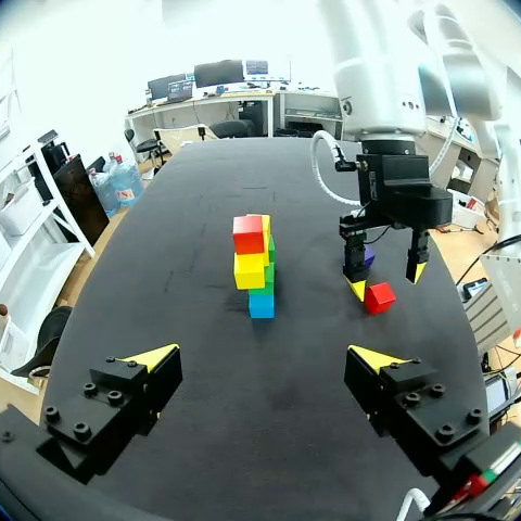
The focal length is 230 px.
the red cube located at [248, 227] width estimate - 2.9 centimetres
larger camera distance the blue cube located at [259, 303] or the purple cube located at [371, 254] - The purple cube
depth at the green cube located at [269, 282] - 25.9 centimetres
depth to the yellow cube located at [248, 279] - 23.6 centimetres
